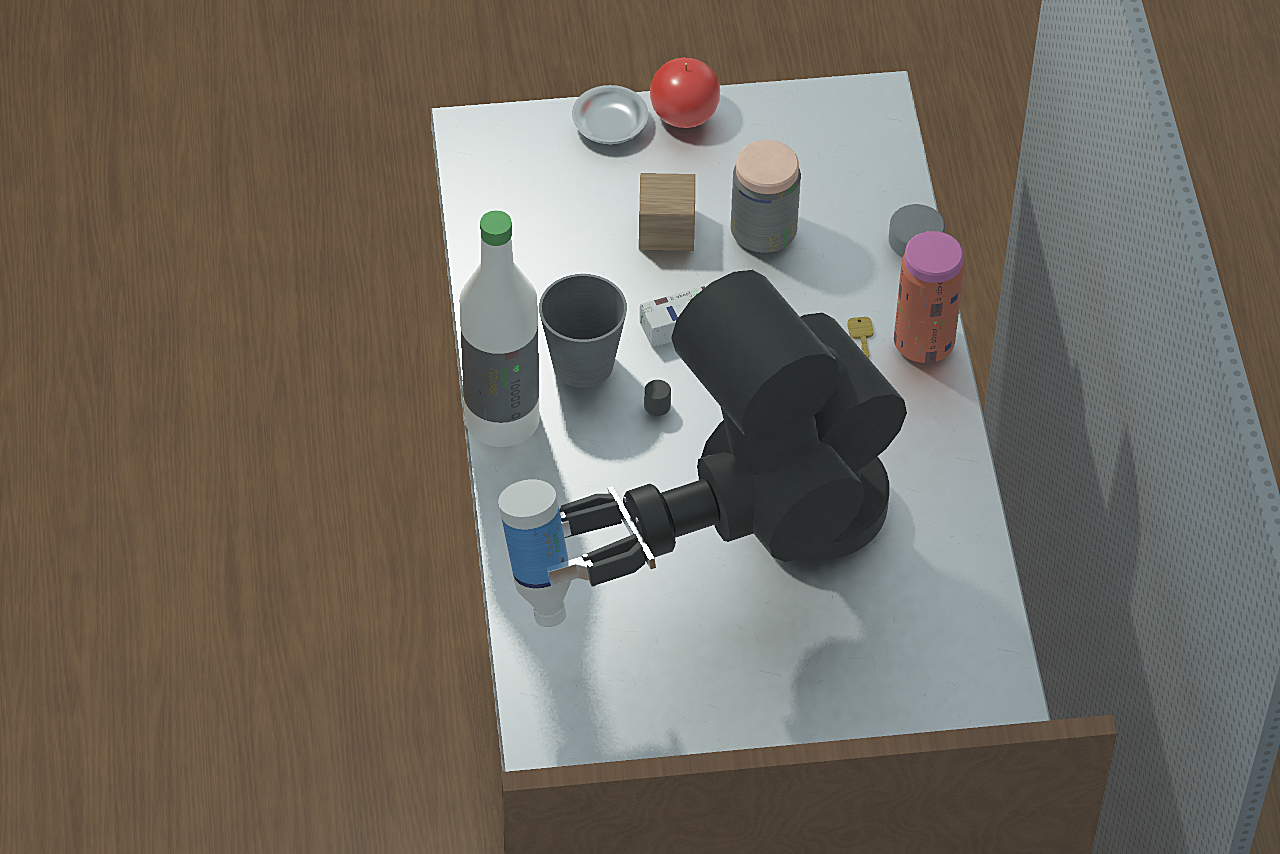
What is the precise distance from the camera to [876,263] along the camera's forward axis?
3.767 m

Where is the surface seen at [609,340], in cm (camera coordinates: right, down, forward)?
(-3.0, -8.6, 359.7)

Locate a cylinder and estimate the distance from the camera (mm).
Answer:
(657, 397), 3621 mm

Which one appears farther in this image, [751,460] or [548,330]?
[548,330]

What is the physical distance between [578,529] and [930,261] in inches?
18.76

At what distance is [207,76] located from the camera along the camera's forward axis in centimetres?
516.7

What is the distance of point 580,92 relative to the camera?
16.914 feet

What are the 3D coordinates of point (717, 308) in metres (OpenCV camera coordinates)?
(0.071, -0.108, 3.286)

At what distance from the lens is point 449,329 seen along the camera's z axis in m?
4.887

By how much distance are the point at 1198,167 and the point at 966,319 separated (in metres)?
0.442

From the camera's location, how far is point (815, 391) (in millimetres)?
3302

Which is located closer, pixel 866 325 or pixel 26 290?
pixel 866 325

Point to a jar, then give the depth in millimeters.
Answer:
(765, 196), 3701 millimeters

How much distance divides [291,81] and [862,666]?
1984mm

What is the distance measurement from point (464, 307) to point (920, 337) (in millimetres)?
485

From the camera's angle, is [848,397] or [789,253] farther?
[789,253]

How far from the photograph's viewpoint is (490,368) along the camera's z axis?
3.516 meters

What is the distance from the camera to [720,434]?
3380 millimetres

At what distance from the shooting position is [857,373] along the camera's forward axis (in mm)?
3388
